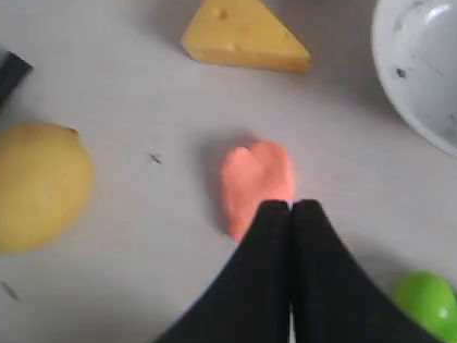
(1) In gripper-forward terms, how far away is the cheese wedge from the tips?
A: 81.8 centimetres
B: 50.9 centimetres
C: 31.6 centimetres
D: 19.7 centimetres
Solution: D: 19.7 centimetres
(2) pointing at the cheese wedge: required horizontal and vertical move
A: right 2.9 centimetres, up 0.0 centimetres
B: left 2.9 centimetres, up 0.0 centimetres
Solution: B: left 2.9 centimetres, up 0.0 centimetres
